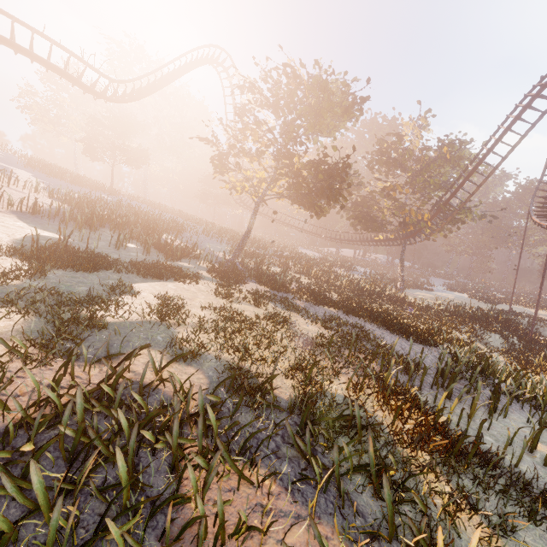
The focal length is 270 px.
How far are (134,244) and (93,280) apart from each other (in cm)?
757

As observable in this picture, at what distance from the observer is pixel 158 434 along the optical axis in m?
4.00

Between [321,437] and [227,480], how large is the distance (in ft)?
7.01

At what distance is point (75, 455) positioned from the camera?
3.69 meters

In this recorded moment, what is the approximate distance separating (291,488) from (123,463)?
7.92 feet

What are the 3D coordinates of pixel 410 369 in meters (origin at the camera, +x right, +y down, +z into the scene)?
(4.73, 3.32, 9.44)

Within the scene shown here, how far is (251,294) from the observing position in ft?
47.6

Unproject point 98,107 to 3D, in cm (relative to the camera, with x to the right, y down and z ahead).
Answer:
(-2918, -2775, 4566)

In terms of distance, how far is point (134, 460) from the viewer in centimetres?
385

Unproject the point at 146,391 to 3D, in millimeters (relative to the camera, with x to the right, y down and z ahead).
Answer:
(-2478, 2294, 5340)

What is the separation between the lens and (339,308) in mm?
16641

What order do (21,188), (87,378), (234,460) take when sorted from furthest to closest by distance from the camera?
(21,188), (87,378), (234,460)

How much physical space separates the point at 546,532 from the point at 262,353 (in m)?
6.18

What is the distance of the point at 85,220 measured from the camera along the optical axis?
646 inches

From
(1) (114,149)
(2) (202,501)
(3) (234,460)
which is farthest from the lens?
(1) (114,149)

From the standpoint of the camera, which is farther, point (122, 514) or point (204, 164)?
point (204, 164)

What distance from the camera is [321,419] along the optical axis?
210 inches

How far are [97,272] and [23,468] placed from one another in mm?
9055

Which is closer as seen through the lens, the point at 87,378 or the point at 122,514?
the point at 122,514

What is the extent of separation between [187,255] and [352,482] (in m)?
15.8

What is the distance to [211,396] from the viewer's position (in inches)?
198

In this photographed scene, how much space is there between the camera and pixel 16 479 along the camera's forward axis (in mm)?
2980

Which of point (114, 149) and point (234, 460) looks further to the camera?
point (114, 149)
